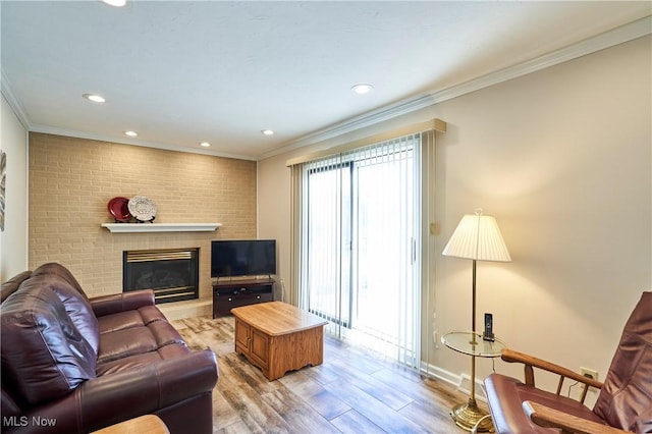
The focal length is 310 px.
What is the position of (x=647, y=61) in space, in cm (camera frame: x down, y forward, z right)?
(-86, 173, 178)

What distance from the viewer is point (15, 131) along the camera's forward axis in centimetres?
306

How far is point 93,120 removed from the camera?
3.53 m

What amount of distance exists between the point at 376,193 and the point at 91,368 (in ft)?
8.43

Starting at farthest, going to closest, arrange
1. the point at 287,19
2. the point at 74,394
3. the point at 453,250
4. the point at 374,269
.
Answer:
the point at 374,269 → the point at 453,250 → the point at 287,19 → the point at 74,394

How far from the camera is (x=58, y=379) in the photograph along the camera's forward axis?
1.34 metres

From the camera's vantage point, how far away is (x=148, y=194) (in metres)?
4.51

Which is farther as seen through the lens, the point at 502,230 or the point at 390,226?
the point at 390,226

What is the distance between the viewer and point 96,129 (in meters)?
3.90

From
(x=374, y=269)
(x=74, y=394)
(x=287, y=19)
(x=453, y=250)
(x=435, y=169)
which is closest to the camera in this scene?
(x=74, y=394)

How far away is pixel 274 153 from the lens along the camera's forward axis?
16.3ft

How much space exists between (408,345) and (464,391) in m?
0.57

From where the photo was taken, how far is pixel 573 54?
1.97m

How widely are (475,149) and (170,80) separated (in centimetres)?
250

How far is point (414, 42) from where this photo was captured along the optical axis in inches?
77.1

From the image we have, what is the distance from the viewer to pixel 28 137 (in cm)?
369

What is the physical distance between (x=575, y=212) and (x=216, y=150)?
4636mm

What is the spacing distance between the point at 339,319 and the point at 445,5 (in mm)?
3105

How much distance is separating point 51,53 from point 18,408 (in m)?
2.14

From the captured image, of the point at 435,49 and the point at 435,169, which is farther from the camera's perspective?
the point at 435,169

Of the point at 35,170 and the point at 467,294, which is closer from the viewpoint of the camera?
the point at 467,294

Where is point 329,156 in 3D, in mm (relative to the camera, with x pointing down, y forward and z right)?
(-723, 3717, 43)

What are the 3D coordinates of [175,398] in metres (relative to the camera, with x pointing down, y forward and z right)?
(0.92, 1.58, -0.76)
